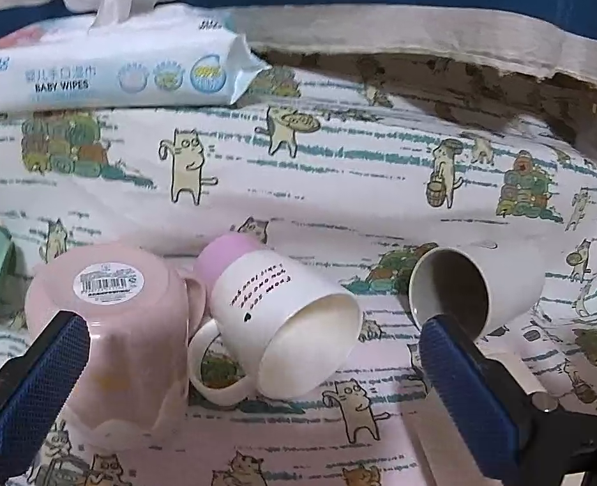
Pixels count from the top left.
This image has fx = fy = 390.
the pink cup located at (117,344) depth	14.9 cm
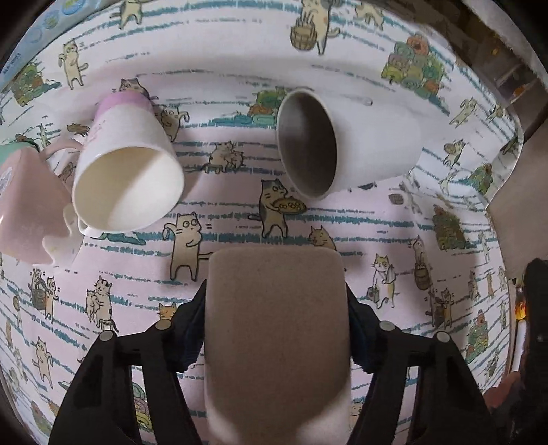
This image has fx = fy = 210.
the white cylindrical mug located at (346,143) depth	10.8 cm
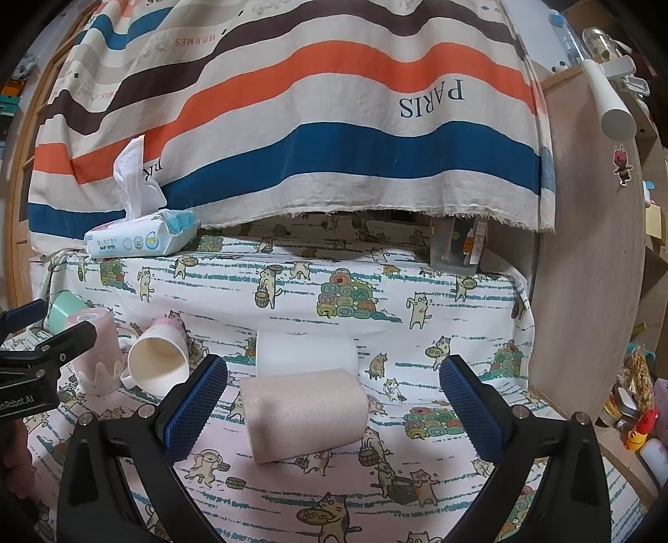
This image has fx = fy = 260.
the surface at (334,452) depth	20.0 cm
